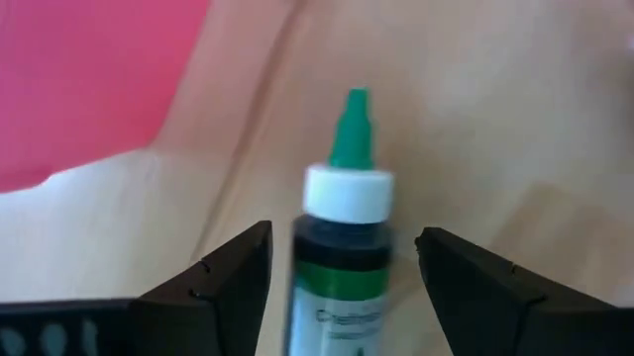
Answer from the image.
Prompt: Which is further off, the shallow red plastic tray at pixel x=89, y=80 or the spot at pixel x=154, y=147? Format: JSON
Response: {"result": "spot at pixel x=154, y=147"}

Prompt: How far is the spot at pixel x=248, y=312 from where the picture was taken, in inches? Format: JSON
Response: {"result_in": 3.1}

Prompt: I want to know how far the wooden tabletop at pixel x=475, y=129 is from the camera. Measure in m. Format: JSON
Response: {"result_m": 0.111}

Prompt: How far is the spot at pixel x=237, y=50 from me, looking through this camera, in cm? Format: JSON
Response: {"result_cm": 12.5}

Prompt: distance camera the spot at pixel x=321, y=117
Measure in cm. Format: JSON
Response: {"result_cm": 12.2}

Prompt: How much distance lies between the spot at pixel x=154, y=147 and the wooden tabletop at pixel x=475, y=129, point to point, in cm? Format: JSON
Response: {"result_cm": 13.0}

